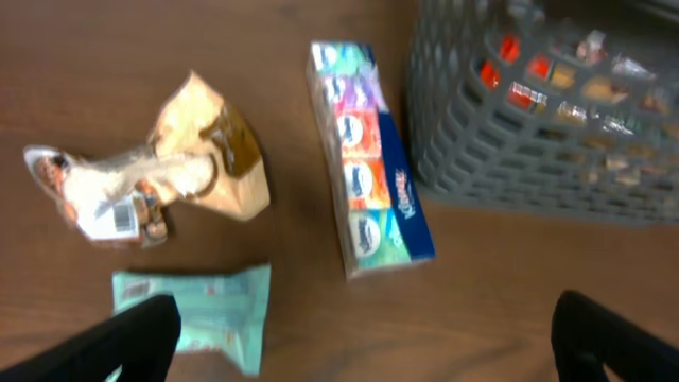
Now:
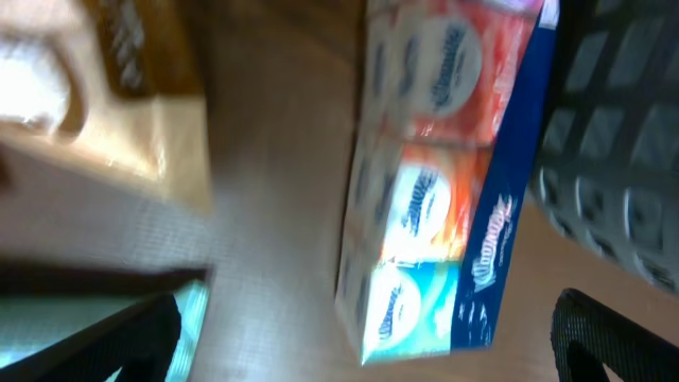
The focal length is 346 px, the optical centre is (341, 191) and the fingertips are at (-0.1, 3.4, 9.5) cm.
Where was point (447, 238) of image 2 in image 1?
[379, 195]
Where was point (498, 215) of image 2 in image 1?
[399, 179]
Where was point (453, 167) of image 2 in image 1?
[367, 163]
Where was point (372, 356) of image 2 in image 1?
[362, 262]
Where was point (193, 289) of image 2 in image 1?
[259, 268]
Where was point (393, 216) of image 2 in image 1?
[348, 189]
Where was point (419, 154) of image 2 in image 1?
[349, 160]
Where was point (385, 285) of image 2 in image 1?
[356, 220]
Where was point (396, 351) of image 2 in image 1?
[375, 258]
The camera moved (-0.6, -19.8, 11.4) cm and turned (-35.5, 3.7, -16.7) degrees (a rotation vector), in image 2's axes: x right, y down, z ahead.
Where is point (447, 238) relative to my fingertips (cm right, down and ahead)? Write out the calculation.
Match in image 1: (379, 195)
Lens distortion: small
With the camera's turn undone = (379, 195) rotated by (35.5, -3.7, 16.7) degrees = (394, -34)
Shift in y = -34 - 238 = -272 px
Pixels from centre = -34 - 191 = -225 px
Depth = (focal length * move down - pixels from centre * move ahead) / shift = (346 * (-19.8) - (-225) * 11.4) / (-272) = (-6850.8 - (-2565)) / (-272) = -4285.8 / (-272) = 15.8 cm
Right of the camera = (x - centre x) * depth / focal length = (447 - 341) * 15.8 / 346 = 4.8 cm
Down from the camera = (y - centre y) * depth / focal length = (238 - 191) * 15.8 / 346 = 2.1 cm
Offset = (right, down, depth) - fingertips = (4.8, 2.1, 15.8) - (-0.1, 3.4, 9.5) = (4.9, -1.3, 6.3) cm
Between the fingers? no
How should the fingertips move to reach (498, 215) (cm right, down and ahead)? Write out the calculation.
Match in image 1: (399, 179)
Lens distortion: small
With the camera's turn undone = (399, 179) rotated by (35.5, -3.7, 16.7) degrees = (425, -48)
Shift in y = -48 - 215 = -263 px
Pixels from centre = -48 - 191 = -239 px
Depth = (focal length * move down - pixels from centre * move ahead) / shift = (346 * (-19.8) - (-239) * 11.4) / (-263) = (-6850.8 - (-2724.6)) / (-263) = -4126.2 / (-263) = 15.7 cm
Right of the camera = (x - centre x) * depth / focal length = (498 - 341) * 15.7 / 346 = 7.1 cm
Down from the camera = (y - centre y) * depth / focal length = (215 - 191) * 15.7 / 346 = 1.1 cm
Offset = (right, down, depth) - fingertips = (7.1, 1.1, 15.7) - (-0.1, 3.4, 9.5) = (7.2, -2.3, 6.2) cm
Between the fingers? no
